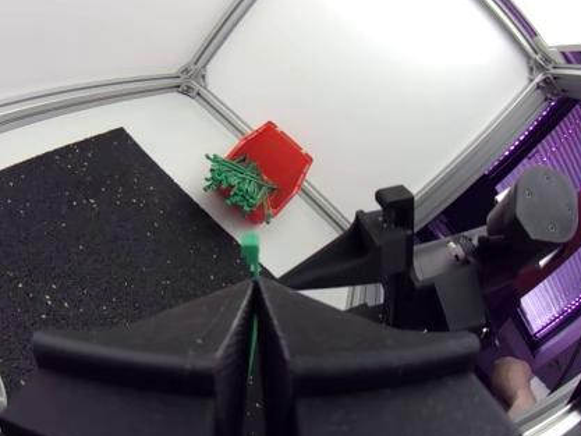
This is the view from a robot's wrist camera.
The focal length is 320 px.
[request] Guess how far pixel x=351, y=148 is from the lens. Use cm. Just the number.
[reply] 82.7
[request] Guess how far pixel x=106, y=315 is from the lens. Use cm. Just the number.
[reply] 30.4
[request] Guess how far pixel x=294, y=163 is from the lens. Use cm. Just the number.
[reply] 75.2
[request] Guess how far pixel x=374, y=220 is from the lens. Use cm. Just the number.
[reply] 20.7
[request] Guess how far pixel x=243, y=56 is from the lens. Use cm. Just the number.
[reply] 78.2
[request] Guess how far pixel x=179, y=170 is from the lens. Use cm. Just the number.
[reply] 58.3
